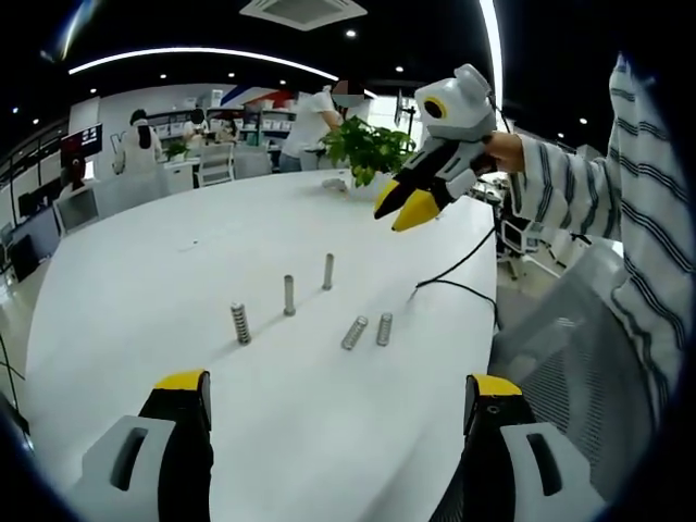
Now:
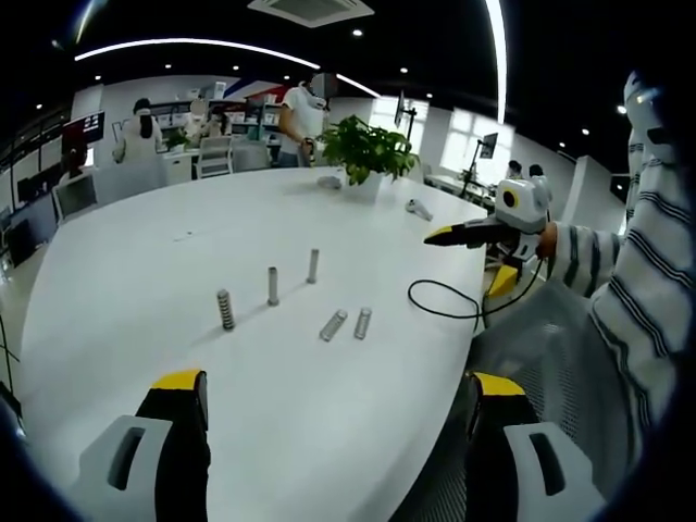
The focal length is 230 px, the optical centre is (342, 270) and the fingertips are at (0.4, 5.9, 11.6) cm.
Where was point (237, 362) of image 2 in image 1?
[254, 376]
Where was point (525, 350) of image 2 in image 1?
[545, 347]
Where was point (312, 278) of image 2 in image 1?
[328, 284]
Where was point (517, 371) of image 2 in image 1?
[534, 369]
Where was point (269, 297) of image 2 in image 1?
[285, 307]
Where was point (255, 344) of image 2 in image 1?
[272, 356]
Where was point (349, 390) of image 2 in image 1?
[377, 402]
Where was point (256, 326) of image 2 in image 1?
[273, 338]
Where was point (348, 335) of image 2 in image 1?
[370, 342]
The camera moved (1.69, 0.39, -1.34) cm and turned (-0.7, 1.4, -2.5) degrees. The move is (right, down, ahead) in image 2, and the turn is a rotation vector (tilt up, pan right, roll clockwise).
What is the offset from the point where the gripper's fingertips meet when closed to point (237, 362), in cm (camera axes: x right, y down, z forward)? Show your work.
Same point in image 1: (254, 376)
Lens distortion: too large to triangulate
Depth by eye ≈ 22.5 cm
Right of the camera ≈ -11.7 cm
Down from the camera ≈ 10.3 cm
From the fingertips = (right, down, depth) - fingertips = (-11.7, 10.3, 22.5) - (0.4, 5.9, 11.6) = (-12.1, 4.4, 10.9) cm
Between the fingers? no
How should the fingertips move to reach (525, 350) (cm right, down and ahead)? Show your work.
Same point in image 1: (545, 347)
Lens distortion: too large to triangulate
Depth by eye ≈ 22.1 cm
Right of the camera ≈ 24.6 cm
Down from the camera ≈ 10.7 cm
From the fingertips = (right, down, depth) - fingertips = (24.6, 10.7, 22.1) - (0.4, 5.9, 11.6) = (24.2, 4.8, 10.5) cm
Between the fingers? no
